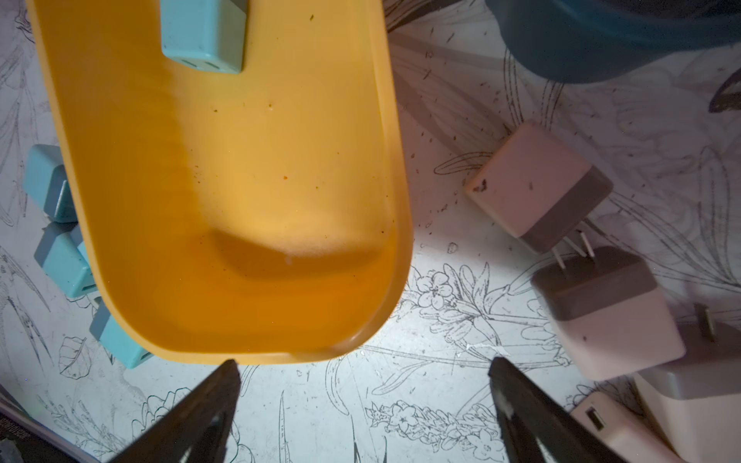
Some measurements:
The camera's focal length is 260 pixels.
The teal plug at (204, 26) sits 19 centimeters from the gripper's fingertips.
The lateral shift required before the jaws line up with the yellow tray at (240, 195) is 9 centimeters left.
To be level with the yellow tray, the gripper must still advance 11 centimeters.
